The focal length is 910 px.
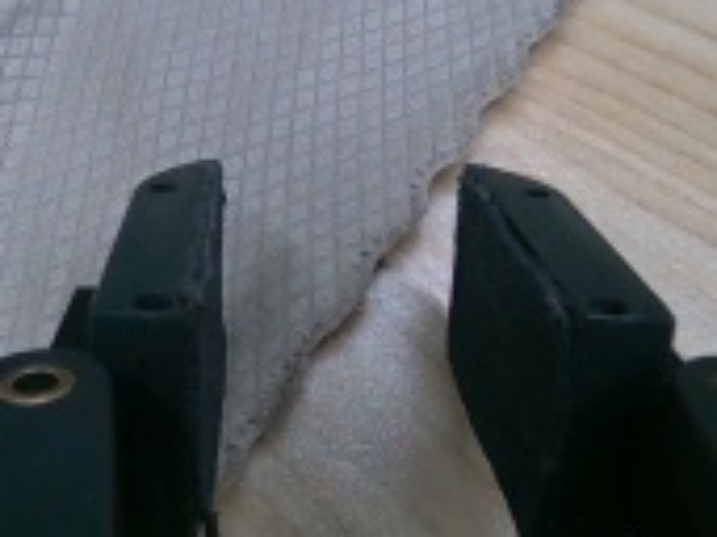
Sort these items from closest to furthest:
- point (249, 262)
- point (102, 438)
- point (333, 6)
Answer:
point (102, 438) → point (249, 262) → point (333, 6)

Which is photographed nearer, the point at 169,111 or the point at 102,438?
the point at 102,438

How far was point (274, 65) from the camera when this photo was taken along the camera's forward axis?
132 millimetres

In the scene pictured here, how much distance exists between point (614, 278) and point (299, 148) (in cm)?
5.7

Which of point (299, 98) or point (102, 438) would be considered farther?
point (299, 98)

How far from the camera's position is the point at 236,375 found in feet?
0.358

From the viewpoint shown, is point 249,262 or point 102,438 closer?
point 102,438

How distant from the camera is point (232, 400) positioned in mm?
108

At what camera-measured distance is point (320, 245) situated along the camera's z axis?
0.118m

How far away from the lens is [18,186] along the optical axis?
0.385ft

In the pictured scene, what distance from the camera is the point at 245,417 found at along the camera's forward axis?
0.107 metres

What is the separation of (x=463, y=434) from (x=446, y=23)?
0.205ft

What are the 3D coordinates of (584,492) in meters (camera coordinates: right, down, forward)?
(0.018, 0.018, 0.078)

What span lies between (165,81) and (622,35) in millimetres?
68

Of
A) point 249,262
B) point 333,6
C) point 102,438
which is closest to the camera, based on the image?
point 102,438

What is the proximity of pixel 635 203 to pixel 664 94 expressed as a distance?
20 mm

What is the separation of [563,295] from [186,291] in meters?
0.031

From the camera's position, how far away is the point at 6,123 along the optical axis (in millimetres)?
121

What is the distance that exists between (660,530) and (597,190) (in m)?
0.061

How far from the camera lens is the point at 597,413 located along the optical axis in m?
0.076

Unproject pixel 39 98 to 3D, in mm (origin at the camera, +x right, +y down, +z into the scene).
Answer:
(-45, -24, 124)

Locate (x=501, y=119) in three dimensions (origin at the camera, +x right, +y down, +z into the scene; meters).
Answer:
(0.020, -0.021, 0.130)

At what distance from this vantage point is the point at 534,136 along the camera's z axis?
130 millimetres
